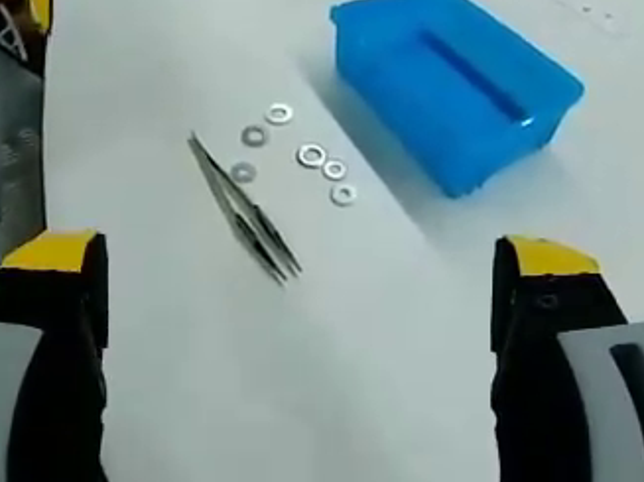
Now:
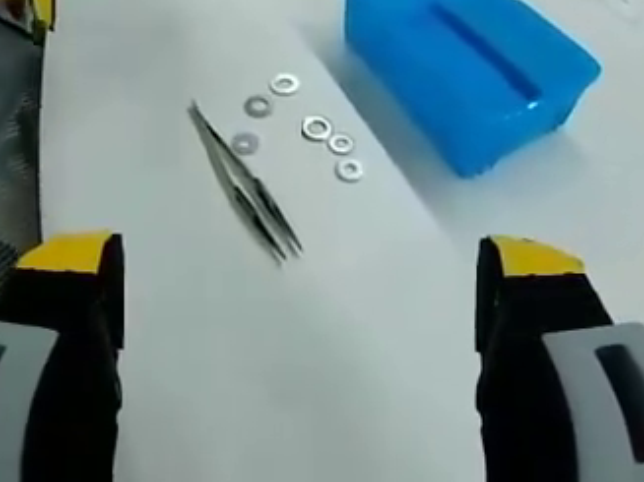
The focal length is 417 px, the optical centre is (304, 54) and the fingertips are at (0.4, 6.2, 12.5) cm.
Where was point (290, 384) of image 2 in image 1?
[292, 398]
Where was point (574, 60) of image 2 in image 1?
[558, 81]
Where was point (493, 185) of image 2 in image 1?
[482, 204]
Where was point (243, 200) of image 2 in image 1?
[243, 226]
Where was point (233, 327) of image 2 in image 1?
[237, 346]
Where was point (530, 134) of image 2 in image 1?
[517, 154]
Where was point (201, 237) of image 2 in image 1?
[204, 261]
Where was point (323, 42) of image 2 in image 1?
[316, 72]
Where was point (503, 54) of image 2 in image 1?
[490, 78]
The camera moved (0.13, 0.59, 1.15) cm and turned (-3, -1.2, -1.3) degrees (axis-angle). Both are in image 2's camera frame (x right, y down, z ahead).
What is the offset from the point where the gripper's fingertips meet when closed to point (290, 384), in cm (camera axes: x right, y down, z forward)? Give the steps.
Match in image 1: (292, 398)
Lens distortion: too large to triangulate
Depth: about 13.7 cm
Right of the camera: about -0.6 cm
Down from the camera: about 14.1 cm
From the fingertips = (right, down, depth) - fingertips = (-0.6, 14.1, 13.7) - (0.4, 6.2, 12.5) = (-1.0, 7.9, 1.2) cm
Between the fingers? no
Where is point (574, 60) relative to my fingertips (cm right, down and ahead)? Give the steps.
Match in image 1: (558, 81)
Lens distortion: too large to triangulate
Depth: about 24.8 cm
Right of the camera: about 18.9 cm
Down from the camera: about 0.4 cm
From the fingertips = (right, down, depth) - fingertips = (18.9, 0.4, 24.8) - (0.4, 6.2, 12.5) = (18.5, -5.8, 12.3) cm
Between the fingers? no
